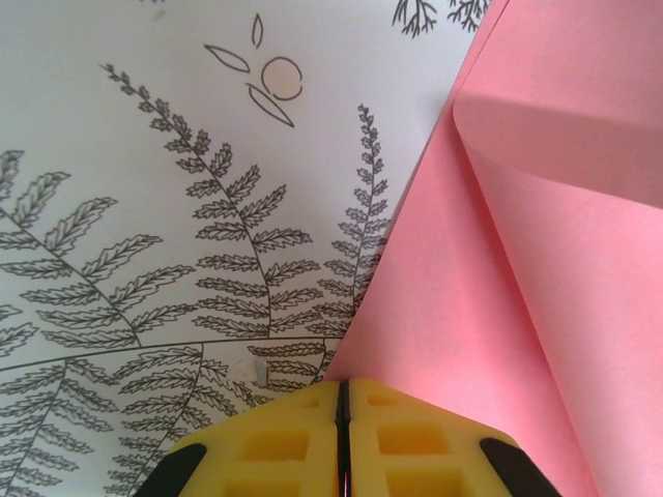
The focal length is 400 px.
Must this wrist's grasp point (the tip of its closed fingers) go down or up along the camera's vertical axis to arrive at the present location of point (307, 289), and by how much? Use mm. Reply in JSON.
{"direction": "up", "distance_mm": 26}

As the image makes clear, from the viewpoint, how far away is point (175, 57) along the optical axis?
67 mm

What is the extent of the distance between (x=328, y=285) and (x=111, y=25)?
5.9 cm

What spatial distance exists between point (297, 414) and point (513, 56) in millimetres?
82

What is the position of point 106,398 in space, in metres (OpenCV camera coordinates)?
(-0.045, 0.029, 0.079)

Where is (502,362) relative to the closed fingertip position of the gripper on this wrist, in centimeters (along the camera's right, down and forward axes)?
(4.0, -0.6, 0.6)

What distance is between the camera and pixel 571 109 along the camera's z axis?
0.087 metres

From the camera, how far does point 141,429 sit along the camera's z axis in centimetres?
8.2

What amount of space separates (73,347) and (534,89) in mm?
105

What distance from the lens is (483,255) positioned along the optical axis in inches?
3.54

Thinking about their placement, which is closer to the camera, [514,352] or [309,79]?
[309,79]

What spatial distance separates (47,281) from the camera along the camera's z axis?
0.070 m

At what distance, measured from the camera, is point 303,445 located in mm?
70

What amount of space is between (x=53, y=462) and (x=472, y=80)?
114mm

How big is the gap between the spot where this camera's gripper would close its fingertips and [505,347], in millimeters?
41

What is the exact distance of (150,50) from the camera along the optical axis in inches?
2.57

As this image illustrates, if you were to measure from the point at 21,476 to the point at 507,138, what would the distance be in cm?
11.9

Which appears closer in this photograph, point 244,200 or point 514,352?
point 244,200

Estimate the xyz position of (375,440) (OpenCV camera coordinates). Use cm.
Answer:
(0.6, 3.0, 6.4)

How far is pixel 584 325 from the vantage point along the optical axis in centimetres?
9.1

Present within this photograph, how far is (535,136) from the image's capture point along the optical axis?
8.6 centimetres

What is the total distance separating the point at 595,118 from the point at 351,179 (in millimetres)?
58

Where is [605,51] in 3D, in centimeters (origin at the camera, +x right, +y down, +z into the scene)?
(5.8, -4.3, 8.6)

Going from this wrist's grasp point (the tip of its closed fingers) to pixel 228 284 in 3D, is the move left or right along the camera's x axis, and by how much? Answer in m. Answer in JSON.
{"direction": "left", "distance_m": 0.023}

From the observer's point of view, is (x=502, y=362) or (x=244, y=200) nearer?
(x=244, y=200)
